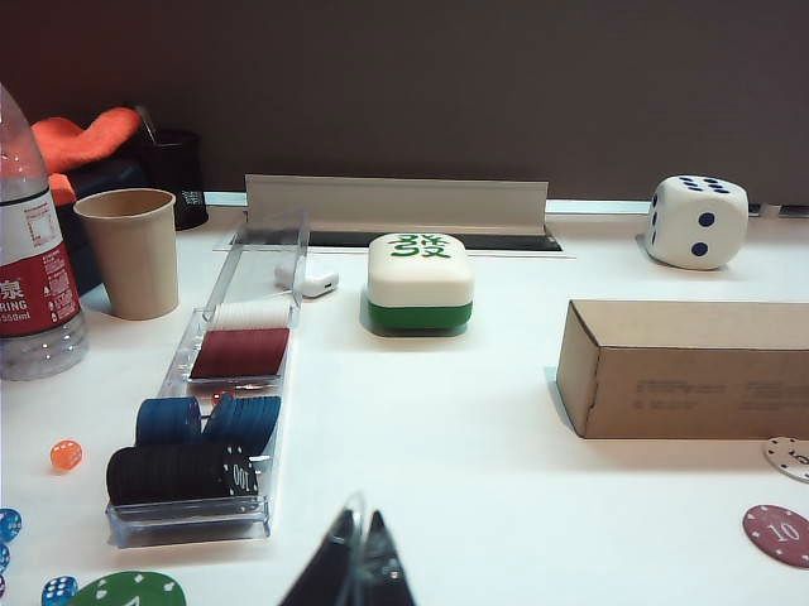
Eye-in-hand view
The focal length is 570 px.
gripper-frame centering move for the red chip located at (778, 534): 7.7in to the right and 6.7in down
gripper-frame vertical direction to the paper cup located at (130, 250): down
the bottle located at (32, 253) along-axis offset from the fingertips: 10.8in
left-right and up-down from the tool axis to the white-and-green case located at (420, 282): 0.4in to the right and 4.8in down
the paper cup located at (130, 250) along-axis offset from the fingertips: 13.7in
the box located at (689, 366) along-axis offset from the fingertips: 8.6in
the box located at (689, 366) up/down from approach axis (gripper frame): 4.7in down
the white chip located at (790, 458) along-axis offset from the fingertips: 7.9in
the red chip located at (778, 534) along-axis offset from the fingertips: 5.5in
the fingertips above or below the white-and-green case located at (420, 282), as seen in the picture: below
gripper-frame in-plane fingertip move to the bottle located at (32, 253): 9.4in to the left and 2.8in down
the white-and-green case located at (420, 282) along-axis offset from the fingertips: 13.2in
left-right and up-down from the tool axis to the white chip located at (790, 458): 9.3in to the right and 6.8in down
